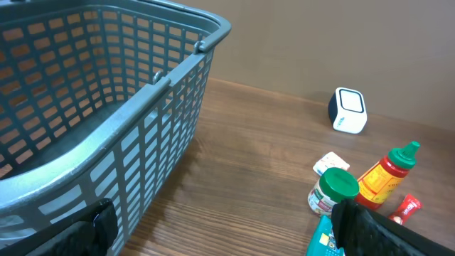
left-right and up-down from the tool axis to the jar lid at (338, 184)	20.1 cm to the right / 20.2 cm down
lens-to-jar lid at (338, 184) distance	41.7 cm
